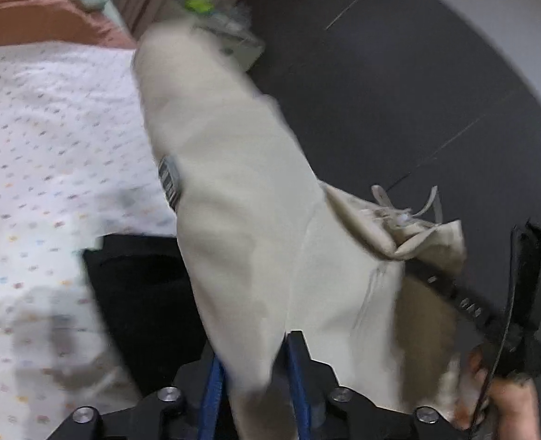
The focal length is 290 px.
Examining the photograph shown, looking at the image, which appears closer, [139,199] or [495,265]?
[139,199]

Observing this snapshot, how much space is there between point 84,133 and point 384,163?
3.355 ft

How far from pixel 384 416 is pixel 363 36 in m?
1.315

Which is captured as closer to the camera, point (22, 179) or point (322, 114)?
point (22, 179)

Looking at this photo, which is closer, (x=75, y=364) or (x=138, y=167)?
(x=75, y=364)

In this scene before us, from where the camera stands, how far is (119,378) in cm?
20.7

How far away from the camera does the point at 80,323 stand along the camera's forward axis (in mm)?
214

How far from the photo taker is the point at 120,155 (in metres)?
0.361

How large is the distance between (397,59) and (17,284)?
1273 mm

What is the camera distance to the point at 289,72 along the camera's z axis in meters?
1.253

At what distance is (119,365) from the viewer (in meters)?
0.214

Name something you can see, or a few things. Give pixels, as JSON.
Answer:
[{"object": "black garment", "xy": [140, 291]}, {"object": "brown cover", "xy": [18, 24]}]

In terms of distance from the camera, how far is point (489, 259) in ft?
2.750

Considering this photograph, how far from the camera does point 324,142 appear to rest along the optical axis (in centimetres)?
121.6

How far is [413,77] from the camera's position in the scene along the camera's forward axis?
916mm

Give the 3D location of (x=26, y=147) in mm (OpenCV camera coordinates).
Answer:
(-322, -115, 275)

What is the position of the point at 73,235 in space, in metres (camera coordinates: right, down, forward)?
(-0.212, 0.010, 0.257)

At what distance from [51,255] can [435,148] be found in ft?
3.709
